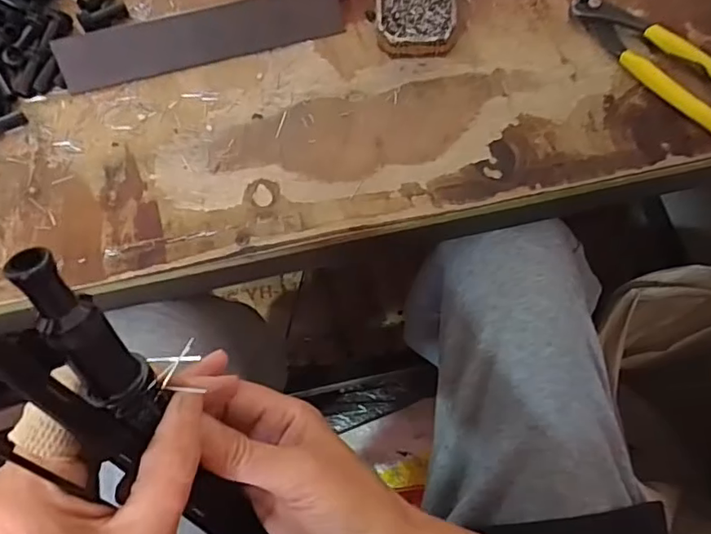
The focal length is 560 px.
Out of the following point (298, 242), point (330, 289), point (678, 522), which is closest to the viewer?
point (298, 242)

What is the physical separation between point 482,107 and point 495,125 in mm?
19

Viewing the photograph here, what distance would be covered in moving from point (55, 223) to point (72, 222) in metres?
0.01

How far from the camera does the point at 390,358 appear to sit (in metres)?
1.05

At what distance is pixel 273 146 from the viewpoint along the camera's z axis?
1.387 feet

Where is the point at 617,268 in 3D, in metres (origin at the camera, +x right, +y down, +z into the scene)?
(0.468, 0.003, 0.974)

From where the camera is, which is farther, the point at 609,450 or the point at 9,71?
the point at 9,71

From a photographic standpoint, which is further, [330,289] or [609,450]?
[330,289]

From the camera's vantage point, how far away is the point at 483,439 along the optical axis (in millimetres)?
424

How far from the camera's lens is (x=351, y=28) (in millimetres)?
450

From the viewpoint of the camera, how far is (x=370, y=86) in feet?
1.42

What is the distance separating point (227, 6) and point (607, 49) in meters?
0.29

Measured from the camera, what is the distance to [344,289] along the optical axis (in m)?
1.11

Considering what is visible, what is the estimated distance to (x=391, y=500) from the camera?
266 mm

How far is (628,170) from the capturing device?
383mm

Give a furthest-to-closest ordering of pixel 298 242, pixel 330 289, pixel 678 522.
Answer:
1. pixel 330 289
2. pixel 678 522
3. pixel 298 242

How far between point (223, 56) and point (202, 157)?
9.0 centimetres

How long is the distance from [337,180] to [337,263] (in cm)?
71.5

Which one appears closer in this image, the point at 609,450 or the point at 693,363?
the point at 609,450

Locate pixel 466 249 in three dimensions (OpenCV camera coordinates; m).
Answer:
(0.089, -0.014, 0.445)

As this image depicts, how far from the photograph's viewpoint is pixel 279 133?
42.6cm

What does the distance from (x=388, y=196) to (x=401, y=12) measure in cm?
15.6

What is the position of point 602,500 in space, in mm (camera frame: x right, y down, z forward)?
(181, 170, 395)
